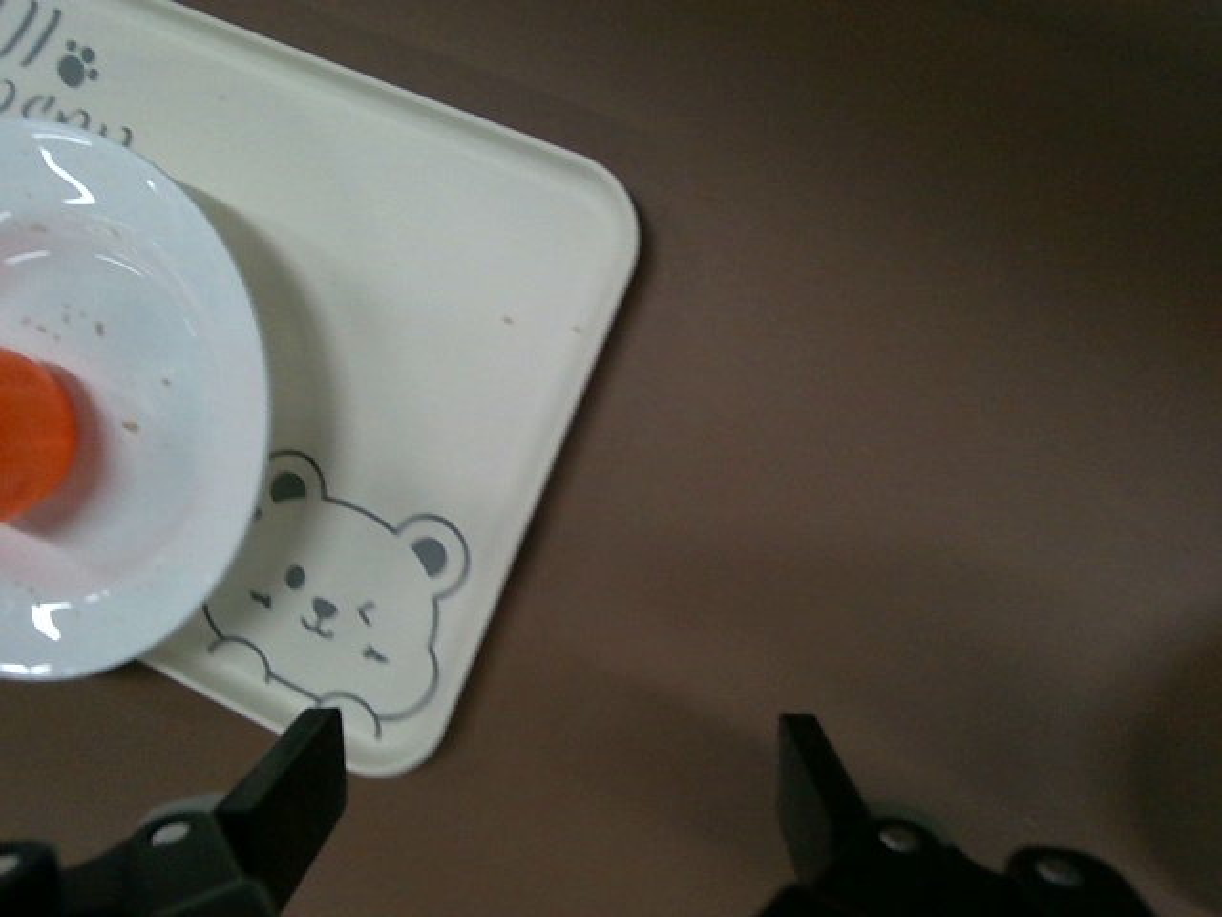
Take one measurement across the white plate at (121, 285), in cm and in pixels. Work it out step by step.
Real span ≈ 21.2 cm
Edges: (134, 153), (134, 656)
Span in pixels = 656 - 153 = 503 px
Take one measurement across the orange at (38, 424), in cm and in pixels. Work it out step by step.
Real span ≈ 6.0 cm
Edges: (38, 363), (38, 501)
Span in pixels = 501 - 363 = 138 px
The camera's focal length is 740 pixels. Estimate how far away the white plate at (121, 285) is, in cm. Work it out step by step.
Depth = focal length × real span / span in pixels = 740 × 21.2 / 503 = 31.2 cm
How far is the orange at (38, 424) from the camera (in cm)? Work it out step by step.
Depth = focal length × real span / span in pixels = 740 × 6.0 / 138 = 32.2 cm
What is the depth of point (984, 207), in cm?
27.3
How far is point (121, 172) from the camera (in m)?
0.312
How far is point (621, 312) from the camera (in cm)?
29.4
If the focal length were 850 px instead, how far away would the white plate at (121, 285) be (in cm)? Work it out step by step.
Depth = focal length × real span / span in pixels = 850 × 21.2 / 503 = 35.8 cm
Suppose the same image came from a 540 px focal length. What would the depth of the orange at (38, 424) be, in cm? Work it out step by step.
Depth = focal length × real span / span in pixels = 540 × 6.0 / 138 = 23.5 cm
